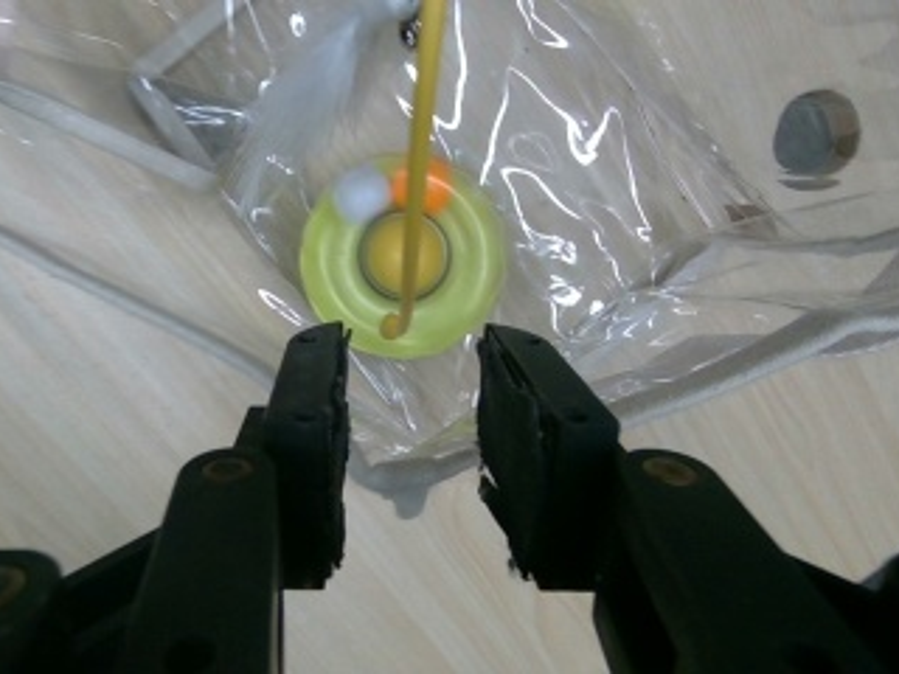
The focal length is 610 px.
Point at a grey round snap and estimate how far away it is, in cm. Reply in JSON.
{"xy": [818, 130], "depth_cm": 31.9}
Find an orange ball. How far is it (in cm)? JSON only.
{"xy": [442, 181], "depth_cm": 26.4}
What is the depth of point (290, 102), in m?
0.288
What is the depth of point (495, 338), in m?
0.107
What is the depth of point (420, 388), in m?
0.316
